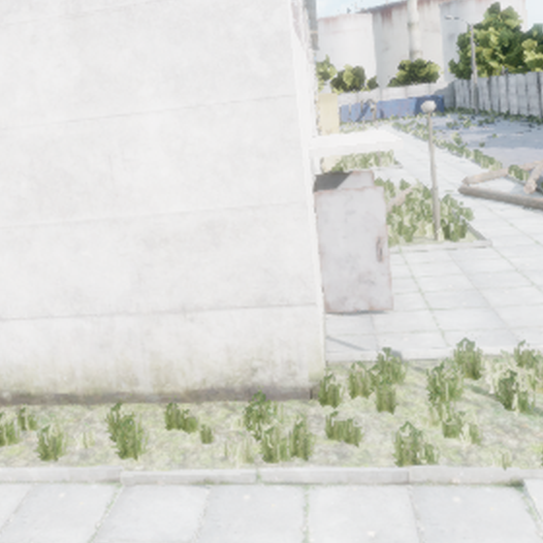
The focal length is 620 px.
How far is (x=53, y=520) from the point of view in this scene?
6.47 meters

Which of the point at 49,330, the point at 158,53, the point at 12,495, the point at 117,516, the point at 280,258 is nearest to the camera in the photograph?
the point at 117,516

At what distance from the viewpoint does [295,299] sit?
8.18 m

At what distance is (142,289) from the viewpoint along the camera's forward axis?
8.32 meters

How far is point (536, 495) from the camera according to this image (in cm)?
636

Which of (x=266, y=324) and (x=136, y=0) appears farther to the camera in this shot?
(x=266, y=324)

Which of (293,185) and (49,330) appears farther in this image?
(49,330)

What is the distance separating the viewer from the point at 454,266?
13.8 meters

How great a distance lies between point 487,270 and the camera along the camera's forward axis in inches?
524

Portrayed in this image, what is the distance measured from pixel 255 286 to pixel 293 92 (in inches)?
99.4

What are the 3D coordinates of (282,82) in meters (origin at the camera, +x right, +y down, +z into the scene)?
(0.12, -2.34, 7.42)

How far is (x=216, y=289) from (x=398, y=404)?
8.52 feet

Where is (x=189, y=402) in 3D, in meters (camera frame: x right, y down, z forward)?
(-1.17, 1.73, 8.71)

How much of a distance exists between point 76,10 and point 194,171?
2.57 meters

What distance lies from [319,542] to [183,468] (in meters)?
1.86

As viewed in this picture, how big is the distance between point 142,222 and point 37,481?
3267 mm

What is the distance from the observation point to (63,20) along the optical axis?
7386 mm

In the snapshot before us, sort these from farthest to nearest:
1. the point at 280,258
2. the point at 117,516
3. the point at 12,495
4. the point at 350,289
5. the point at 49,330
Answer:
the point at 350,289 → the point at 49,330 → the point at 280,258 → the point at 12,495 → the point at 117,516

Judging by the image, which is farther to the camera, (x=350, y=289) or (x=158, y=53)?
(x=350, y=289)

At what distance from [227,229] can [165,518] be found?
3.38m

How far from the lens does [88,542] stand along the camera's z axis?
615 centimetres

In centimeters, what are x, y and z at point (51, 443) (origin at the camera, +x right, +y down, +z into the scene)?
(-264, 200, 749)

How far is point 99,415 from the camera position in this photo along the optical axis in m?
8.51
